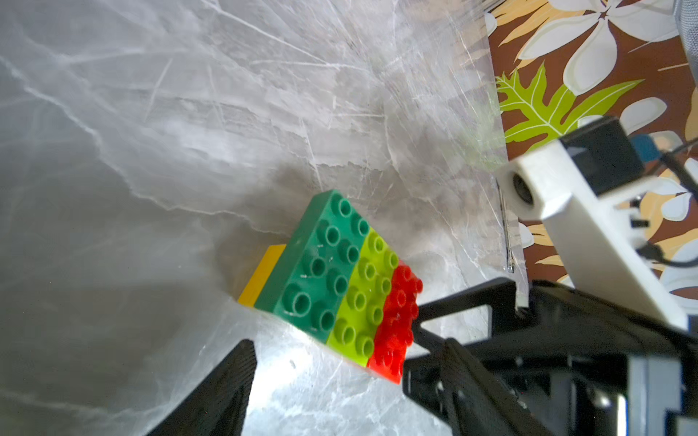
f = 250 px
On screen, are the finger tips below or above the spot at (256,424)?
Above
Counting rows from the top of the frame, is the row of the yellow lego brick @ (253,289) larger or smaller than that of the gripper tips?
Smaller
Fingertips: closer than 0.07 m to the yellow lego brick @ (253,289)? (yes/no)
Yes
